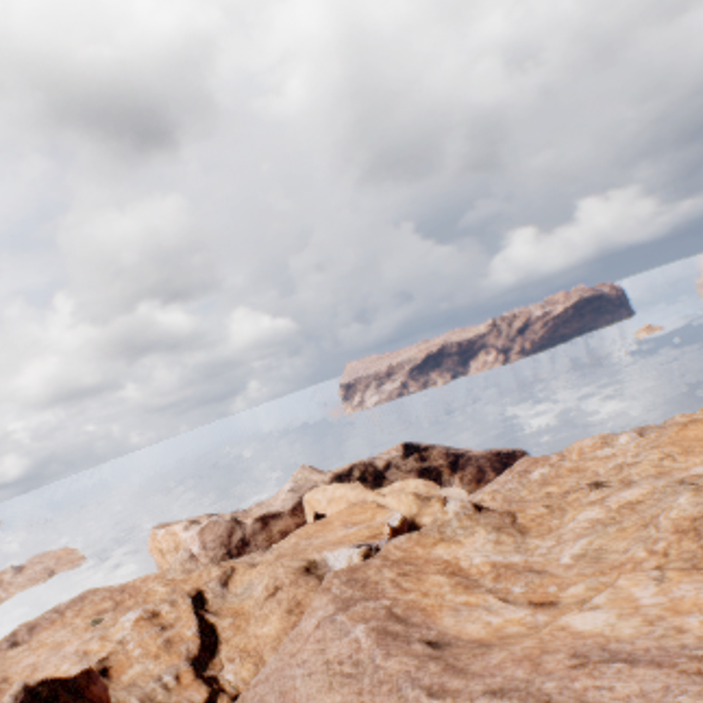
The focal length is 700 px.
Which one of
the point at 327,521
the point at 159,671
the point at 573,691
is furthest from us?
the point at 327,521

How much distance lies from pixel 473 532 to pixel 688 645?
2284 cm

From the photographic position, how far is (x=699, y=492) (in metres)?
39.0

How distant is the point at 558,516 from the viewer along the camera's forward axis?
48582 mm

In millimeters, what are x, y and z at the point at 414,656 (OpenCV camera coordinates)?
(2947, 14354, 31140)

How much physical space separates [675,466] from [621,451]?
9.79 meters

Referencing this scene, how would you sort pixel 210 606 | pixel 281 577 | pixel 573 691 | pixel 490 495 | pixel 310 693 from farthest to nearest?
pixel 490 495 > pixel 210 606 > pixel 281 577 > pixel 310 693 > pixel 573 691

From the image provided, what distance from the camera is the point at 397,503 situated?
75.7 meters

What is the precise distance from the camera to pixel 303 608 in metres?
44.5

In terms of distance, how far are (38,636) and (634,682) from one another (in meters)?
60.4

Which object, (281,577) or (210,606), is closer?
(281,577)

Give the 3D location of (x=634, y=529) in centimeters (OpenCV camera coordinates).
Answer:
(1513, 1031, 4002)

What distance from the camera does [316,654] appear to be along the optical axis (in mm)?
35896

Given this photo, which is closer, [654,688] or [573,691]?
[654,688]

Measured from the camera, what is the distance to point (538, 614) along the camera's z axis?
113 ft

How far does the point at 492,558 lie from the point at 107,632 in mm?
31357

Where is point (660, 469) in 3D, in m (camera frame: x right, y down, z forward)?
(19.92, 8.57, 49.53)

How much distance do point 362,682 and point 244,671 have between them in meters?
13.3

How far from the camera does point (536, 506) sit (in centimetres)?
5372

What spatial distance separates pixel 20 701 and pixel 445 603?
2303cm

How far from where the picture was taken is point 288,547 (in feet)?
219

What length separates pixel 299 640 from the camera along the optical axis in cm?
3854

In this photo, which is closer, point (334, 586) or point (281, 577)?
point (334, 586)
